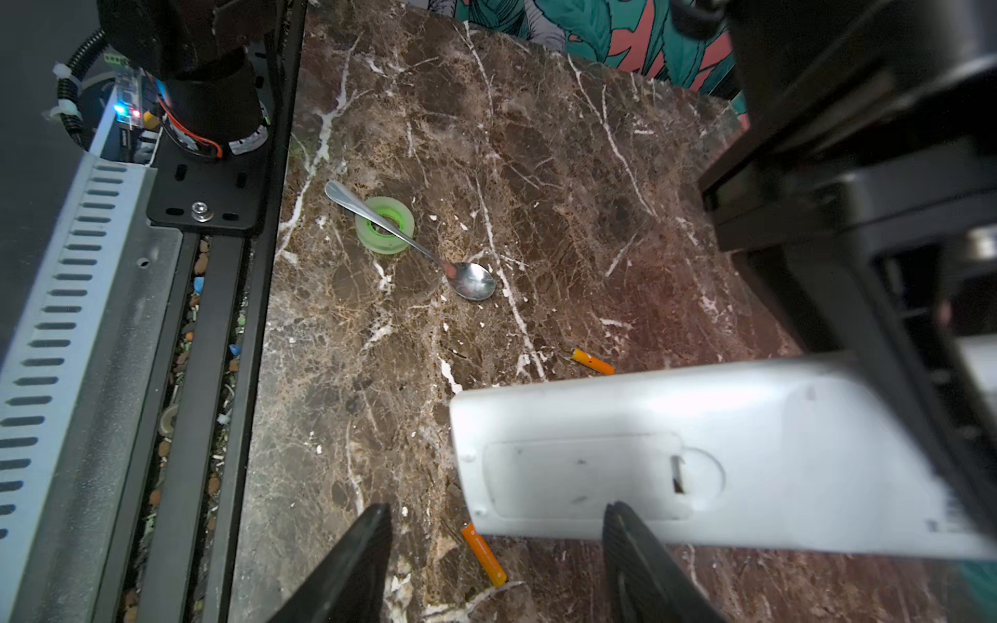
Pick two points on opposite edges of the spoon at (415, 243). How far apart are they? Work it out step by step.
True span ~ 16.5 cm
Edge pixels: (326, 184), (491, 294)
Apparent span = sqrt((491 - 326)**2 + (294 - 184)**2) = 198 px
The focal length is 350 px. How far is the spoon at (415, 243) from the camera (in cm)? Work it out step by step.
Depth = focal length * true span / apparent span = 350 * 16.5 / 198 = 29.2 cm
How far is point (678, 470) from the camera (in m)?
0.097
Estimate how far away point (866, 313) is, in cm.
6.7
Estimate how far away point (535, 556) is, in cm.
26.1
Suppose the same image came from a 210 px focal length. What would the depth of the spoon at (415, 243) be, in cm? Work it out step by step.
Depth = focal length * true span / apparent span = 210 * 16.5 / 198 = 17.5 cm
